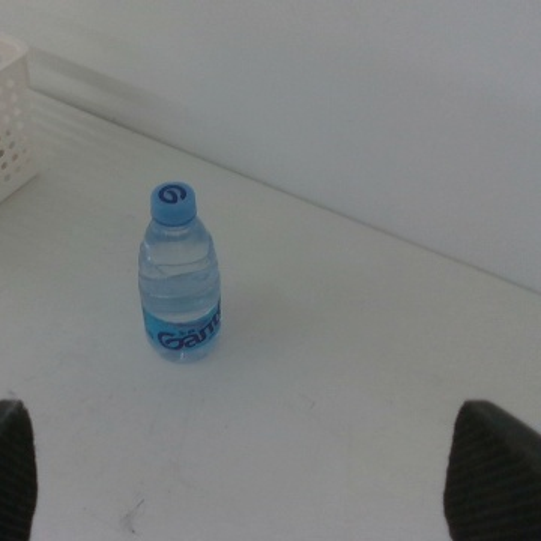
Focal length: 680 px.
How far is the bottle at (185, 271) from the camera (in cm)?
51.4
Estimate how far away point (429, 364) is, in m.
0.578
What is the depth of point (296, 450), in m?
0.525
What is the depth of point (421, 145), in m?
0.591
